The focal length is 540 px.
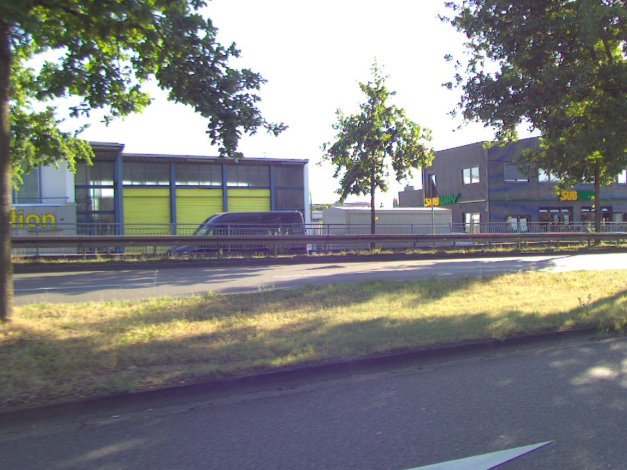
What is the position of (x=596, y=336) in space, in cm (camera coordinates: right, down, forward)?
(354, 122, 670)

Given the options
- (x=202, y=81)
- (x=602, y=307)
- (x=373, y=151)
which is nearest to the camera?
(x=202, y=81)

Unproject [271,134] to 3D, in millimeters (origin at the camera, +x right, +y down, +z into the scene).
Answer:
(-513, -1167, 6454)

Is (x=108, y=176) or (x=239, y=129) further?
(x=108, y=176)

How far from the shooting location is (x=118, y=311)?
24.9ft

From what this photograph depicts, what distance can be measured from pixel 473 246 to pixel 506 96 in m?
12.7

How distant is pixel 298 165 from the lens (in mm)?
35508

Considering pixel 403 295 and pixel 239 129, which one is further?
pixel 403 295

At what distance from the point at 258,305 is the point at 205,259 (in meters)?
8.29

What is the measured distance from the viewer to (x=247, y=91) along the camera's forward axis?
6.42 metres

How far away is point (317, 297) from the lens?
9154 millimetres

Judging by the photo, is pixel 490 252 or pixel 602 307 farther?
pixel 490 252

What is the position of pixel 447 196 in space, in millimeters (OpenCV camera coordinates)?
(9961, -2766, 39663)

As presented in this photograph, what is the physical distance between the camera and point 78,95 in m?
7.13

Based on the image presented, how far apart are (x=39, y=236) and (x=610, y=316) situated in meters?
13.7

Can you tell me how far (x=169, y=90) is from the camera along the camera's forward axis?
7042mm

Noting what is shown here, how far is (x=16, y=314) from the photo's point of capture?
7201mm

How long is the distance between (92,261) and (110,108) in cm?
817

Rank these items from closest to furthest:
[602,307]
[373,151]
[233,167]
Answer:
[602,307] → [373,151] → [233,167]

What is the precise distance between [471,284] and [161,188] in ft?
78.7

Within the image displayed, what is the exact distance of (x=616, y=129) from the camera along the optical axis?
368 inches

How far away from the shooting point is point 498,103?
33.7 feet

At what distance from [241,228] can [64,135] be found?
24.3ft
